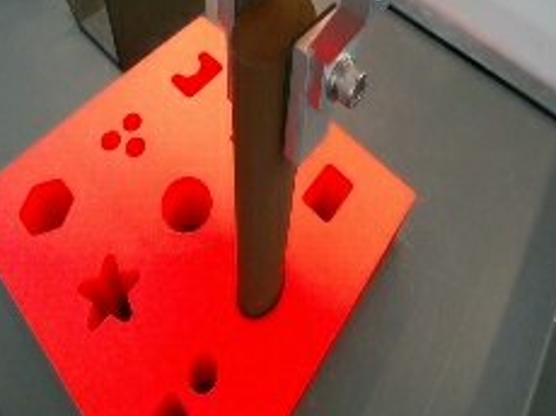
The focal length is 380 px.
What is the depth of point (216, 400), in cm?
20.2
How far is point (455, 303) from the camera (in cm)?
28.7
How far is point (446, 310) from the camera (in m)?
0.284
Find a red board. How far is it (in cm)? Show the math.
Position in the image: (114, 235)
Endpoints: (86, 107), (305, 385)
Apparent size = sqrt((305 - 86)**2 + (385 - 107)**2) = 354 px
Real size ~ 22.0 cm
Distance from the camera = focal length * real size / apparent size = 380 * 22.0 / 354 = 23.6 cm
